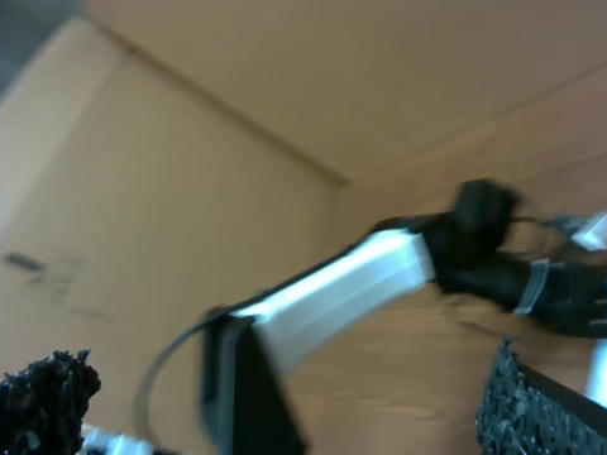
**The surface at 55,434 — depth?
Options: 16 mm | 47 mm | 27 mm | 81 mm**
81 mm

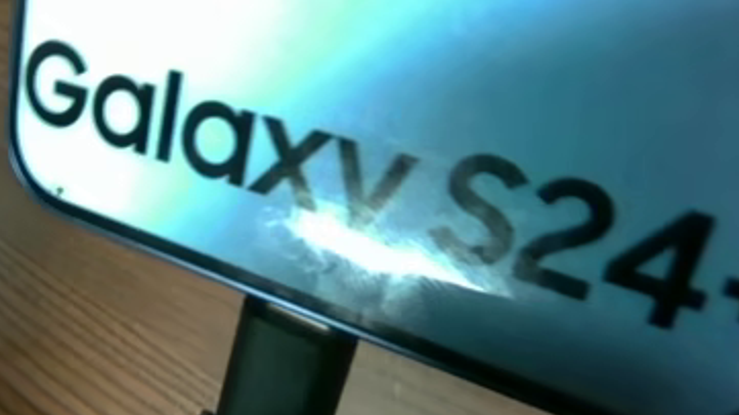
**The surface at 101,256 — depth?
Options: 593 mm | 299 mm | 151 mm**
299 mm

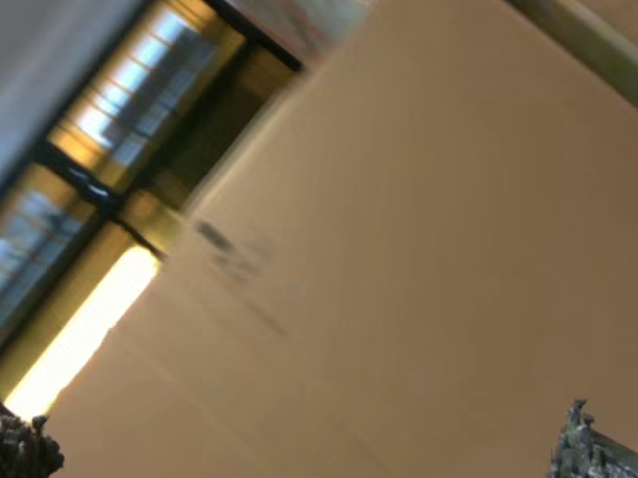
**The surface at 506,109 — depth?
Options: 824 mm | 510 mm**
824 mm

